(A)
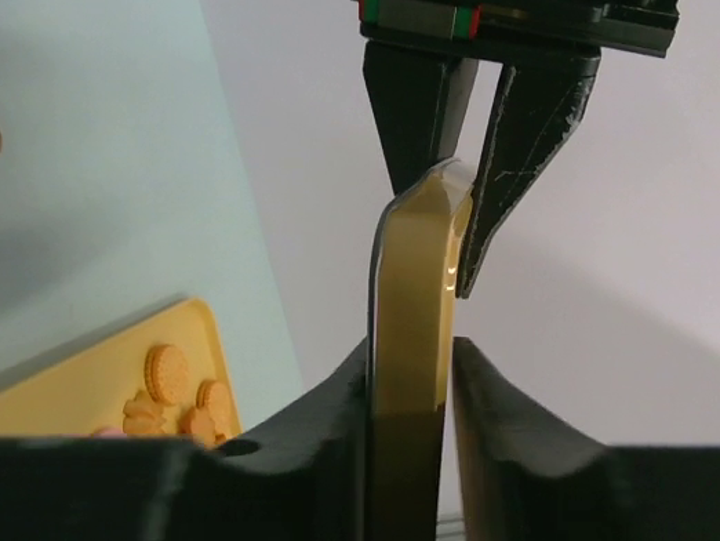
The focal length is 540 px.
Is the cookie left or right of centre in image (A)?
left
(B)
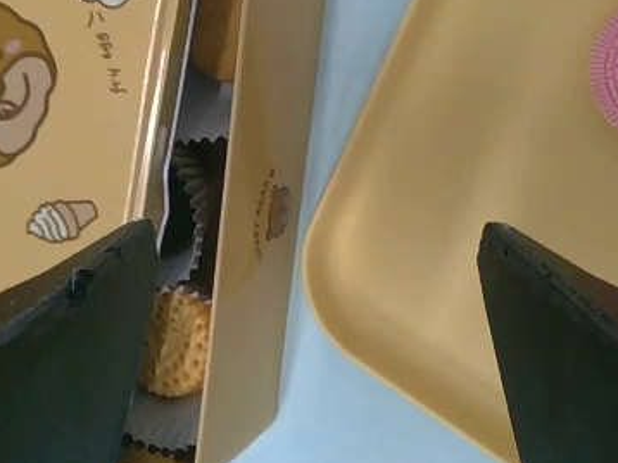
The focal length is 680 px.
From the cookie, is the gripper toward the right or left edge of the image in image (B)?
right
